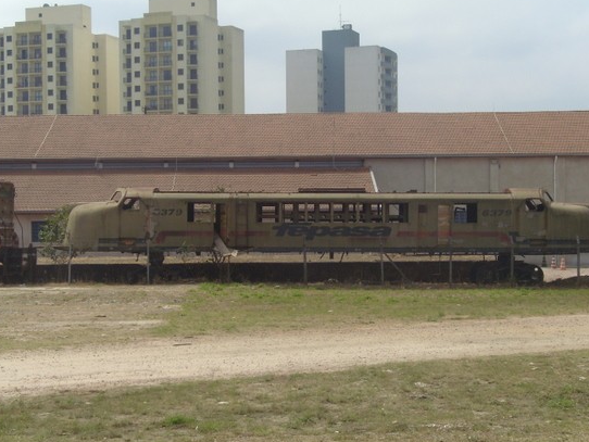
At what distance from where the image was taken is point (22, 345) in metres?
17.9

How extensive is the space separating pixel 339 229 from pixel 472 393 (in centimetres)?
1954

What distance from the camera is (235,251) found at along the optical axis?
107 feet

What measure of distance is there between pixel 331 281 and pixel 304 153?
1786 cm

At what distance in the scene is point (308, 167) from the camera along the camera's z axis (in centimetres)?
4942

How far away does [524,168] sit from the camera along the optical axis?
48213 mm

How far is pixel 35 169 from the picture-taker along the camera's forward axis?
4918 centimetres

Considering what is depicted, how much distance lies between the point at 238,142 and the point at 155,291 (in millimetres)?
23323

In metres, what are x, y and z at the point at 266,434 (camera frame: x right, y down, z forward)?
(-0.33, 2.52, 11.00)

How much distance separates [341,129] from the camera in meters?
52.0

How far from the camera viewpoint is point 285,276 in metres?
33.3

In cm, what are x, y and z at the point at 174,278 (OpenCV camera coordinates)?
(-425, 204, 3307)

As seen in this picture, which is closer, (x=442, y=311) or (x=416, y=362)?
(x=416, y=362)

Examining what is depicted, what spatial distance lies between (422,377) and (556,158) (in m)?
36.2

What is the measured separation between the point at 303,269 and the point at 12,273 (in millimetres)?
10092

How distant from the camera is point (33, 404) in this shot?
12306mm

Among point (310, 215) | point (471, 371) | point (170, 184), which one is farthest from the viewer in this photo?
point (170, 184)

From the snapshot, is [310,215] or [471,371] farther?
[310,215]

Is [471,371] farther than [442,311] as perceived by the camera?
No

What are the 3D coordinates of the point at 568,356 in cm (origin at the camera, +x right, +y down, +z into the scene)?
(477, 236, 1620)

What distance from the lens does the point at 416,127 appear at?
2040 inches

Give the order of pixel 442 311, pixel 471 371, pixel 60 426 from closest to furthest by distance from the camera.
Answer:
pixel 60 426, pixel 471 371, pixel 442 311

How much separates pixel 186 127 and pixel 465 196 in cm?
2368
